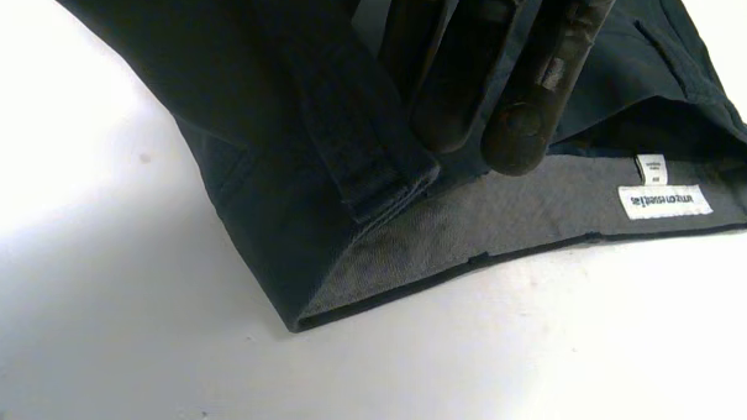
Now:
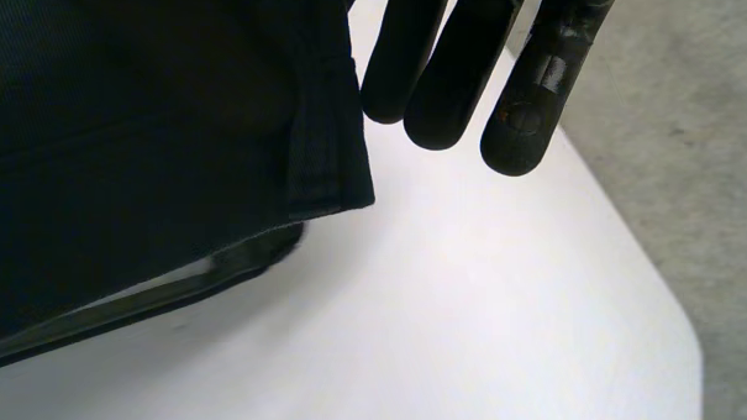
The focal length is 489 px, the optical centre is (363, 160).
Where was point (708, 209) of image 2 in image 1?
out of view
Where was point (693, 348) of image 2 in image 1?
out of view
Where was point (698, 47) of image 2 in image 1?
out of view
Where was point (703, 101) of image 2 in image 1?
out of view
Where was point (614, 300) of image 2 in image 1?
out of view
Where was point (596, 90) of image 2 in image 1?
out of view
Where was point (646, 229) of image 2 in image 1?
out of view
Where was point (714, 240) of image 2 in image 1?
out of view
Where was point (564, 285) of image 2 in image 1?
out of view
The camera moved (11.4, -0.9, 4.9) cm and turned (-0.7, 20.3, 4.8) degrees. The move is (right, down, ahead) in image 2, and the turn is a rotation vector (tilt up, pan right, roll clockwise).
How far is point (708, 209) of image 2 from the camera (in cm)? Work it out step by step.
In image 1: out of view, so can't triangulate
Depth by eye ~ 56.2 cm
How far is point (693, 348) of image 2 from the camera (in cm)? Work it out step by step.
In image 1: out of view, so can't triangulate
Depth by eye ~ 58.4 cm
